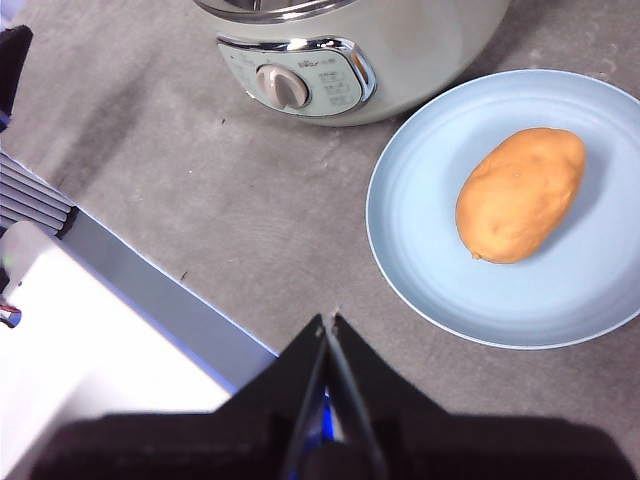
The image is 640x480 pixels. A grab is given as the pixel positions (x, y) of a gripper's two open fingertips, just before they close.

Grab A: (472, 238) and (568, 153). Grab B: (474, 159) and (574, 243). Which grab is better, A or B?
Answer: B

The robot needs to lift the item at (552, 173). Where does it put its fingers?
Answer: [[466, 167], [574, 236]]

